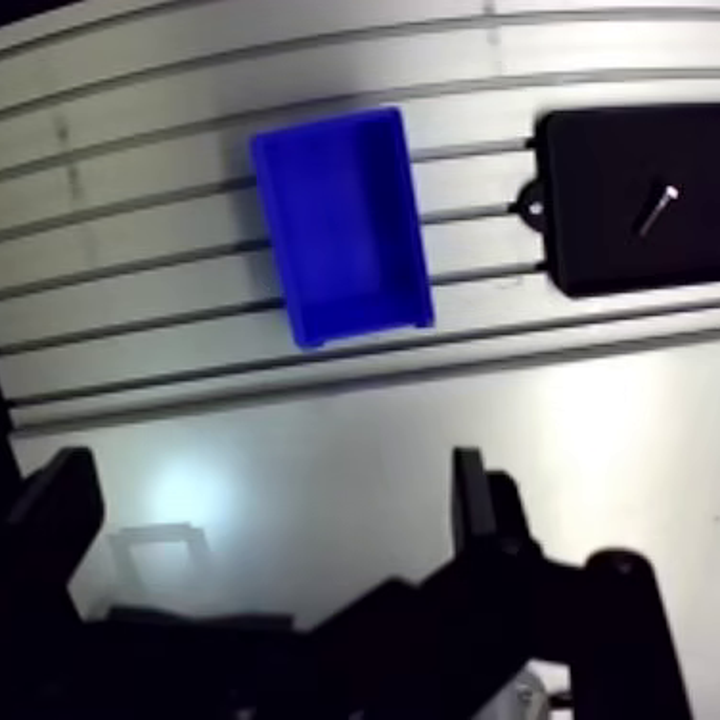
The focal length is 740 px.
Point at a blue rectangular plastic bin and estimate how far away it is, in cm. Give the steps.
Position in the image: (332, 163)
Edge pixels: (323, 121), (363, 331)
Size in the image = √((363 − 323)² + (331 − 121)²) = 214 px
True size ≈ 16.5 cm
Depth = focal length × true size ÷ size in the image = 740 × 16.5 ÷ 214 = 57.1 cm
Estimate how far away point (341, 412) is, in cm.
61.0
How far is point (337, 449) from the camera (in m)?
0.623
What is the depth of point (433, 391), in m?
0.607
